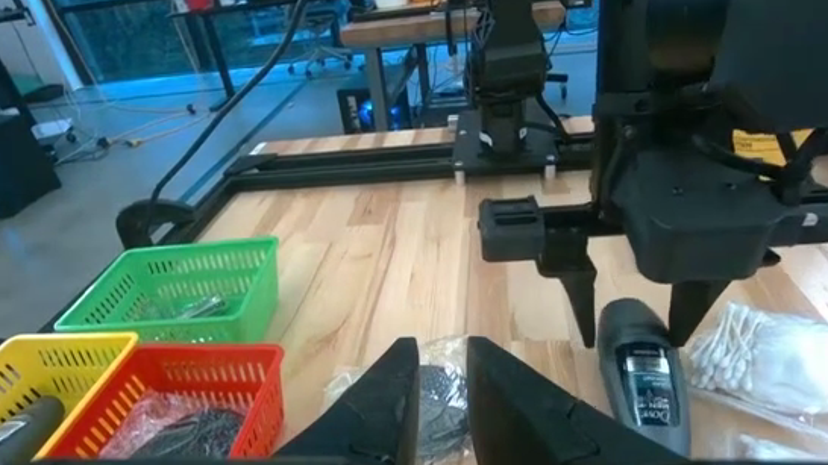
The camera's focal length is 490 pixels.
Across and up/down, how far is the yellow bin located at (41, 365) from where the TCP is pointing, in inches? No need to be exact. 11 inches to the left, 5 inches down
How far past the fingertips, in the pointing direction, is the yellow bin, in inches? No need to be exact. about 9 inches
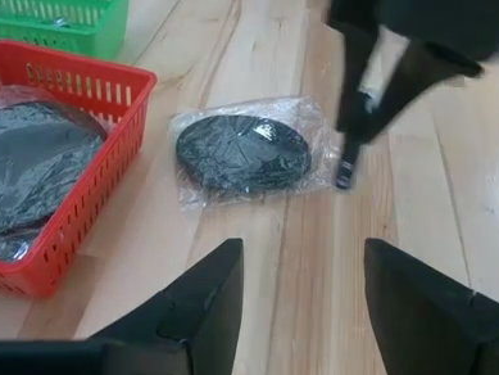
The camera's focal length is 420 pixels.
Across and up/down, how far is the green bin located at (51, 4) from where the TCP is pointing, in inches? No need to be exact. 9 inches to the left, 3 inches up
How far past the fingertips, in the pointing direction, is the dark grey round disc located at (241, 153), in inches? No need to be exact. about 8 inches
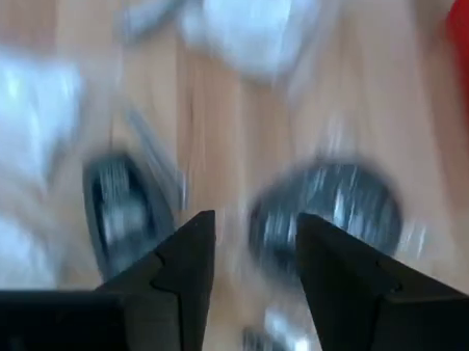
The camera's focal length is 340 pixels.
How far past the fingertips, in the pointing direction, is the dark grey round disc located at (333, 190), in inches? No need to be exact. about 4 inches
